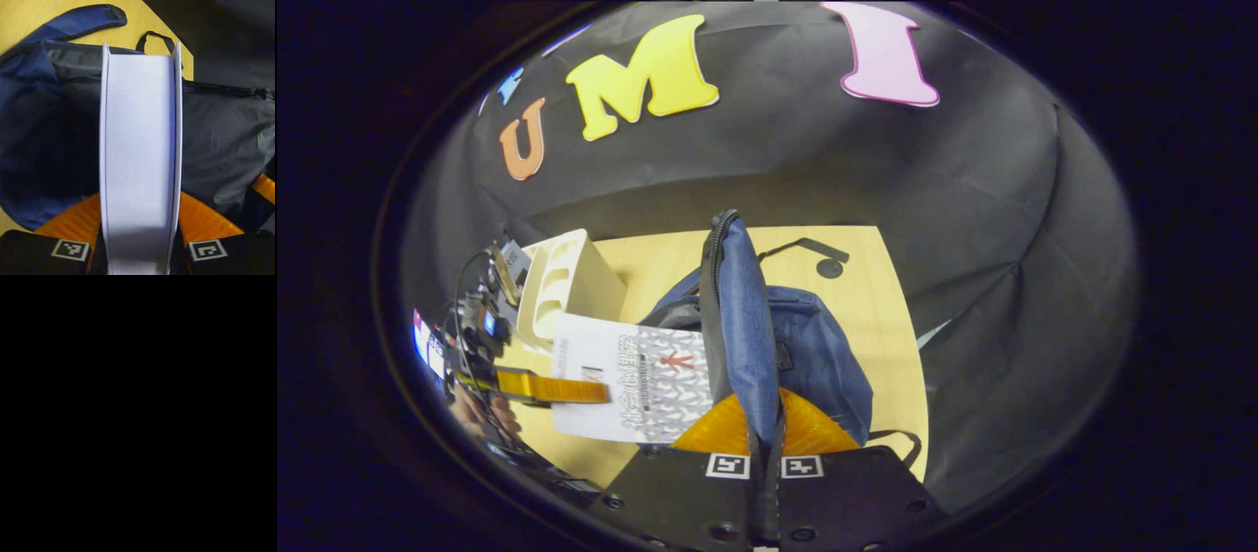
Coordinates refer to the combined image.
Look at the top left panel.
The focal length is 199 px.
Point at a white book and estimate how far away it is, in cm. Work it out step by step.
Pixel: (139, 143)
Opposite edges: (99, 168), (181, 169)
Size in the image = sqrt((181 - 99)**2 + (169 - 168)**2) = 82 px
True size ~ 4.1 cm
Distance from the camera = focal length * true size / size in the image = 199 * 4.1 / 82 = 9.9 cm
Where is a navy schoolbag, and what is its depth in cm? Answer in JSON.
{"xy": [31, 131], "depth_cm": 20.8}
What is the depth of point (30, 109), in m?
0.207
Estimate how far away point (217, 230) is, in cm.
8.2
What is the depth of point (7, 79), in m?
0.187
